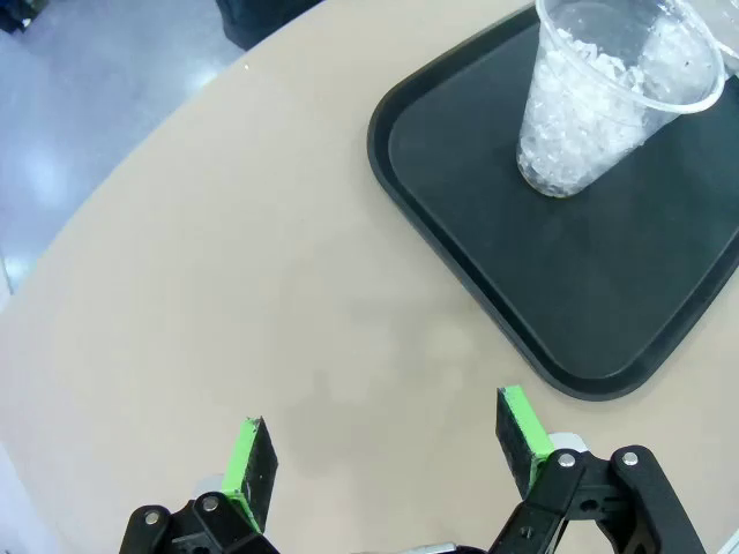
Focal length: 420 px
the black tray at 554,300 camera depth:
26.1 cm
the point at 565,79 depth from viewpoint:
15.0 cm
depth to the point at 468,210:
27.6 cm
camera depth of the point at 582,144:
18.5 cm
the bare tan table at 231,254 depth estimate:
29.4 cm
